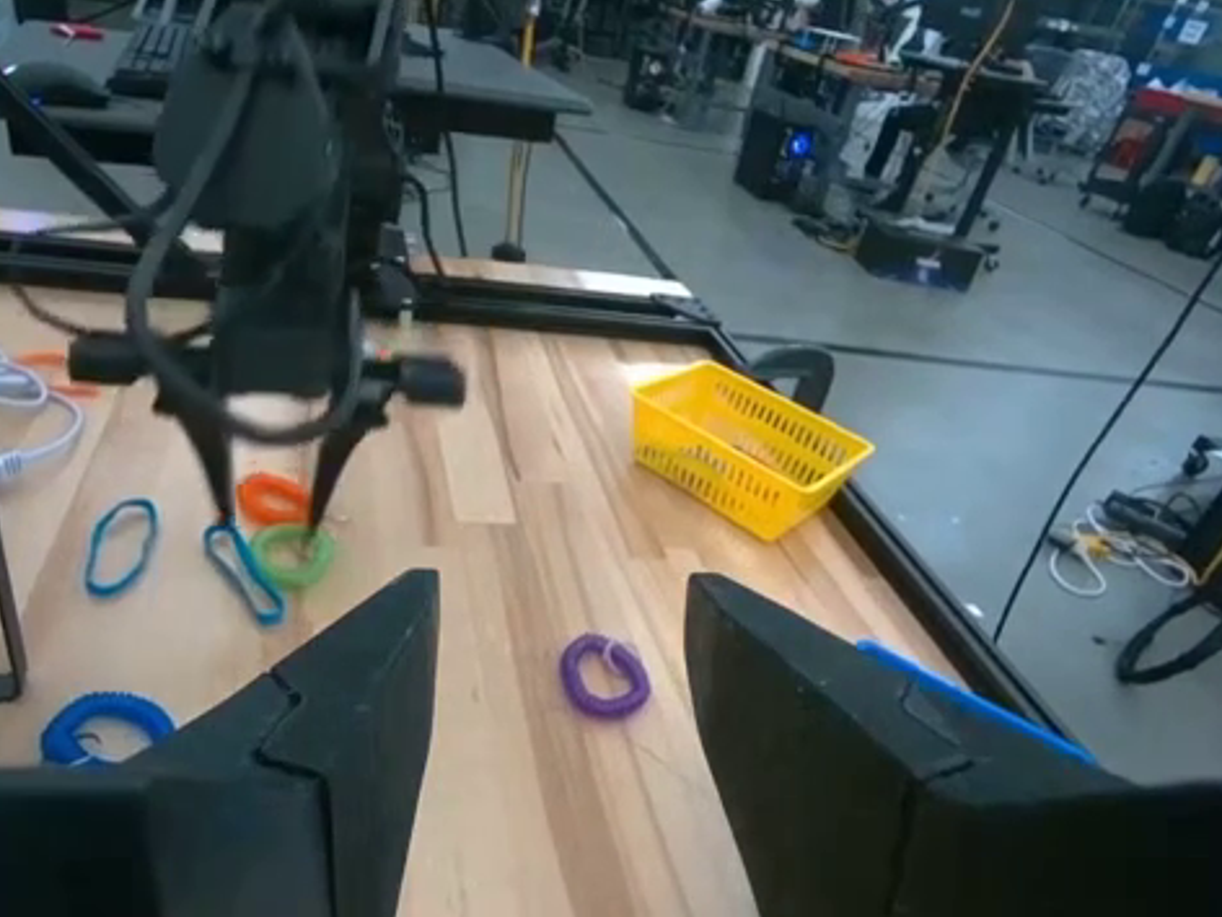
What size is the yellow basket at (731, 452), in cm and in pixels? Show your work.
Physical span: about 15.5 cm
Edges: (631, 392), (830, 498)
Span in the image = sqrt((830 - 631)^2 + (498 - 392)^2) = 225 px
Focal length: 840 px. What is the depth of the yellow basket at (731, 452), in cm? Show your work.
Distance = focal length * physical span / span in the image = 840 * 15.5 / 225 = 57.9 cm
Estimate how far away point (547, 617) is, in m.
0.481
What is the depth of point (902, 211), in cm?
425.2
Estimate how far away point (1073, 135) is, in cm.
526.6
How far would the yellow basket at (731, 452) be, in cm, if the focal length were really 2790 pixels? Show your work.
Distance = focal length * physical span / span in the image = 2790 * 15.5 / 225 = 192.2 cm
